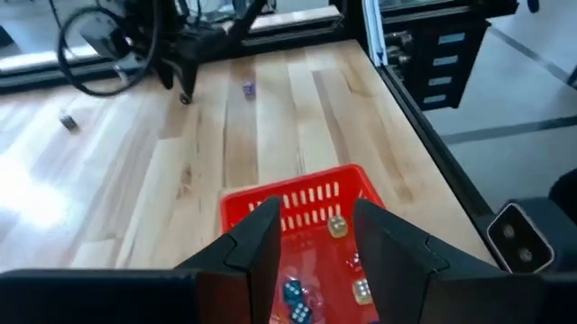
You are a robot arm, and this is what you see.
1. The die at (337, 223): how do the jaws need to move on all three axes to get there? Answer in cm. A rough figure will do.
right: 3 centimeters; down: 8 centimeters; forward: 12 centimeters
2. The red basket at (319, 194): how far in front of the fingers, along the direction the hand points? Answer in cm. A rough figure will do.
12 centimeters
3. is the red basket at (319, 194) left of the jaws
no
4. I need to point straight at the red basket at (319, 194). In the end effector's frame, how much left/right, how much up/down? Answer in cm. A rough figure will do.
right: 1 centimeter; down: 5 centimeters
